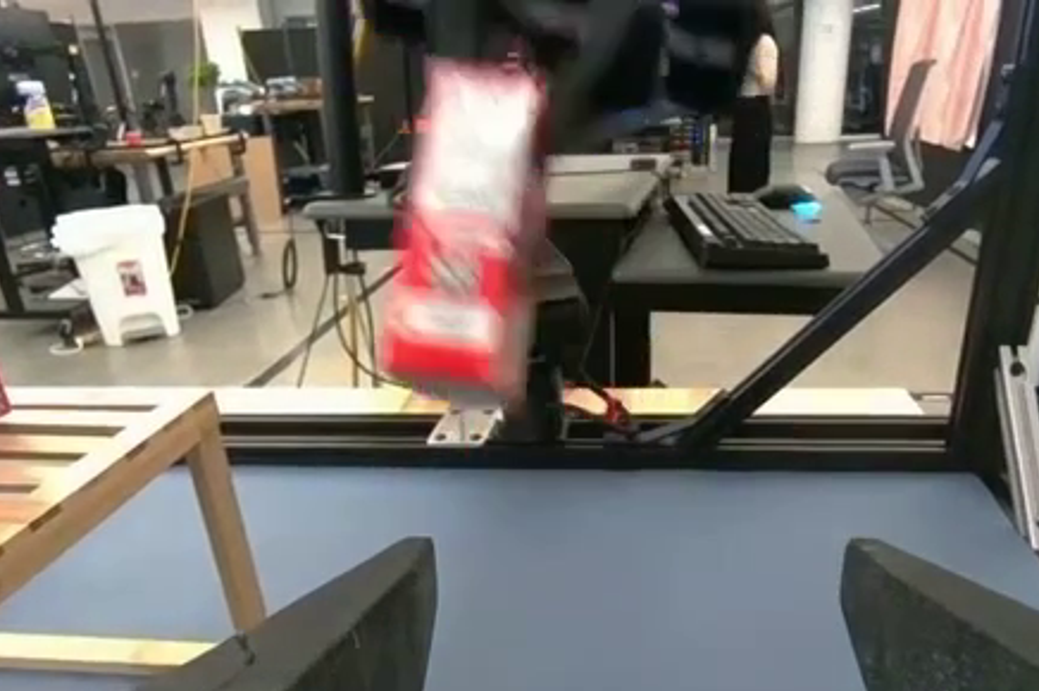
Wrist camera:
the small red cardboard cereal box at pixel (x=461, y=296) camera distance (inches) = 12
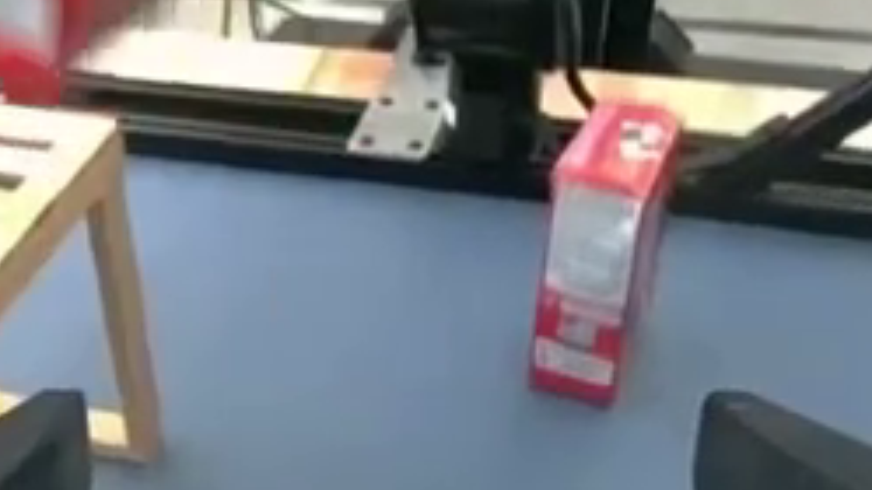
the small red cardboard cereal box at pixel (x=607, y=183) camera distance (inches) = 19
